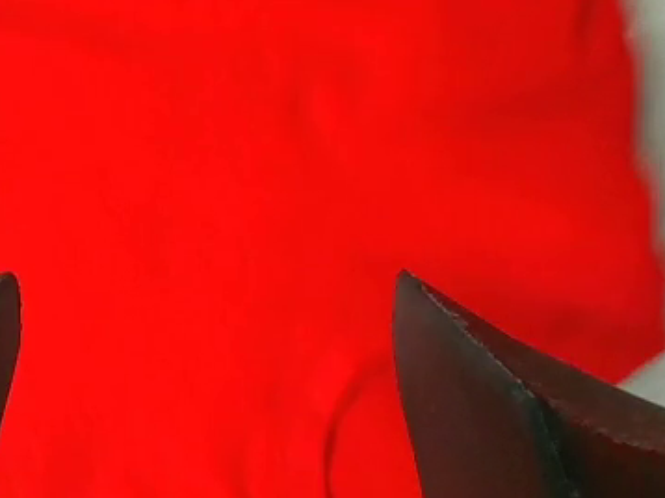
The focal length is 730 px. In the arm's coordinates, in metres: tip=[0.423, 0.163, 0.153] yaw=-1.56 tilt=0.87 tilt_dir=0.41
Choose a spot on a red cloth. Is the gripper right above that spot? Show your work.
Red cloth: pixel (207, 56)
Going straight down, the gripper lands at: (373, 220)
Offset right in the image: about -0.068 m
Offset up in the image: about 0.063 m
Image right, in the arm's axes = (cos(yaw), sin(yaw)) = (cos(-1.56), sin(-1.56)) = (0.011, -1.000)
Image up, in the arm's axes = (-sin(yaw), cos(yaw)) = (1.000, 0.011)
Move = offset right * image right + offset up * image up = -0.068 * (0.011, -1.000) + 0.063 * (1.000, 0.011) = (0.062, 0.069) m
Target = tip + move = (0.423, 0.163) + (0.062, 0.069) = (0.485, 0.232) m
Length of the move = sqrt(0.062^2 + 0.069^2) = 0.093 m
Lined up (within 0.02 m)? 0.093 >= 0.02, so no
